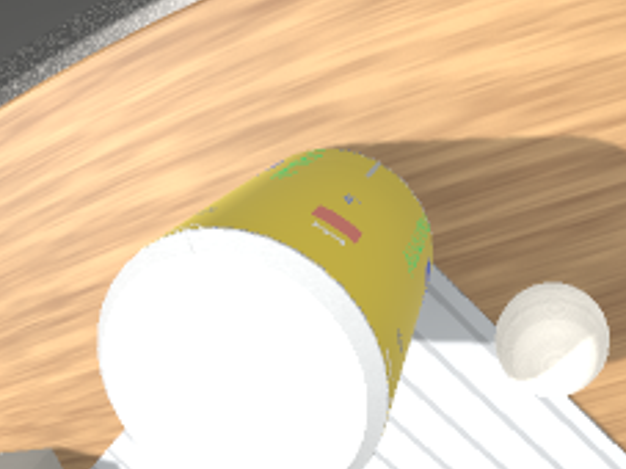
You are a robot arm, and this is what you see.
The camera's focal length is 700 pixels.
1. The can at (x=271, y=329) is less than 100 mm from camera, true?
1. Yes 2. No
2
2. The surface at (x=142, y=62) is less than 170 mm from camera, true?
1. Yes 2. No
2
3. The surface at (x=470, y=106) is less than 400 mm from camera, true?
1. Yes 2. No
1
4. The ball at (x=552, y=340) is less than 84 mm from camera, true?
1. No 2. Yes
1
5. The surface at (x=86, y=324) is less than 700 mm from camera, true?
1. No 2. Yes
2
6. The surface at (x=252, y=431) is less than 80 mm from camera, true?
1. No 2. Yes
1
